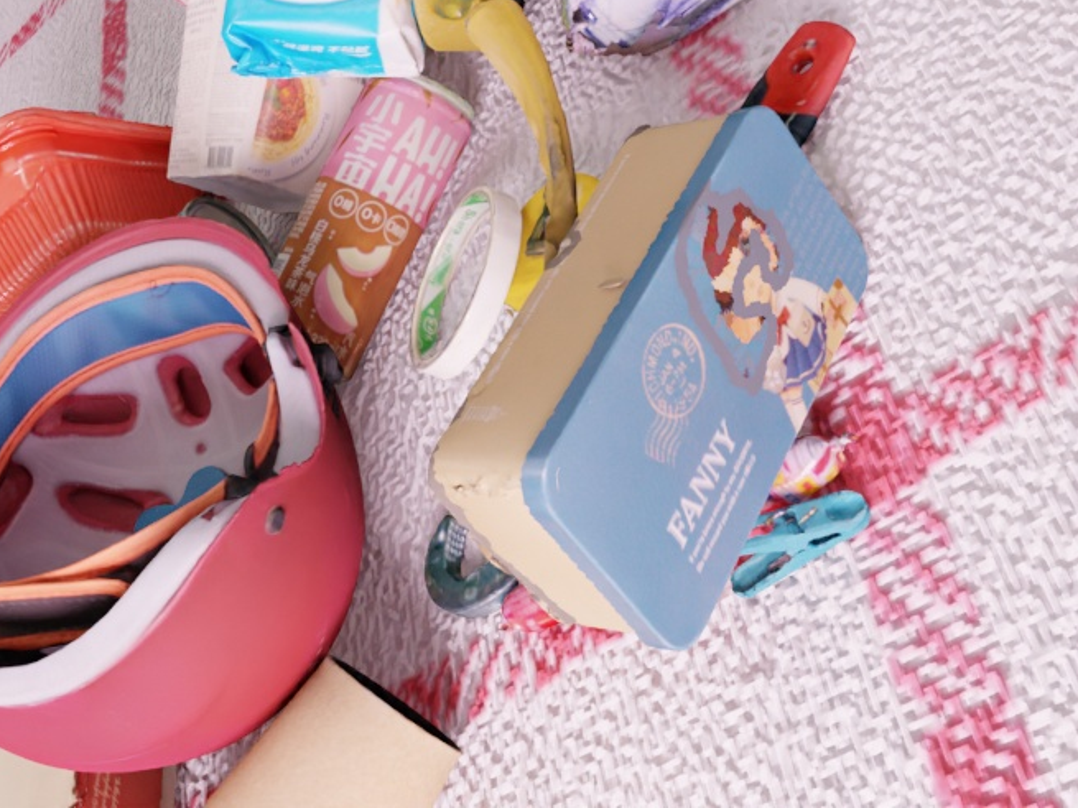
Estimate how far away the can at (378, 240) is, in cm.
72.3
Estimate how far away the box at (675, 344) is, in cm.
48.6
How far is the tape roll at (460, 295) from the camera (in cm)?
65.5
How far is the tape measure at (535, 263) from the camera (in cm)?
63.0
